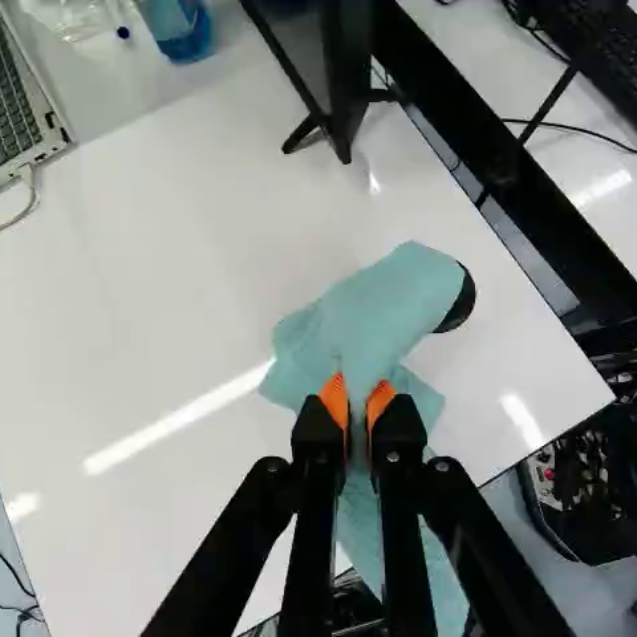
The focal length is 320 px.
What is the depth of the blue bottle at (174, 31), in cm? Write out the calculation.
Actual span ≈ 7.1 cm
Opposite edges: (151, 31), (210, 31)
Span in pixels = 210 - 151 = 59 px
Distance from the camera = focal length * actual span / span in pixels = 320 * 7.1 / 59 = 38.5 cm
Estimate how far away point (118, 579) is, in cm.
29.3
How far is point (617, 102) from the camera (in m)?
0.365
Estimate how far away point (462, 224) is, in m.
0.356
